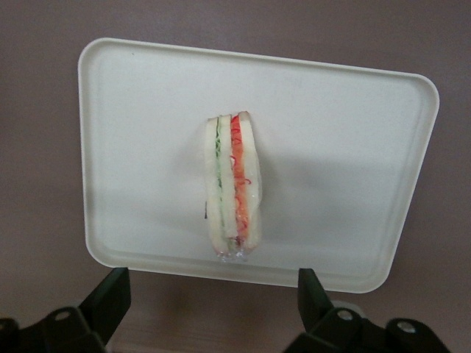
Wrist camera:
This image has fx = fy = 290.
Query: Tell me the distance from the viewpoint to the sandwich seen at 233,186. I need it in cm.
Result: About 26.7 centimetres
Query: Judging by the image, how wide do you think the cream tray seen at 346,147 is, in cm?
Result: About 27.0 centimetres
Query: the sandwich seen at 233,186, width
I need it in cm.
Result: About 5.2 centimetres
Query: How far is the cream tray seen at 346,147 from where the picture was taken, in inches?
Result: About 12.6 inches
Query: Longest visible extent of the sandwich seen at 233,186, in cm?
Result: About 14.8 centimetres
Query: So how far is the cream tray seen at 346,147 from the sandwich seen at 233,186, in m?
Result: About 0.143 metres
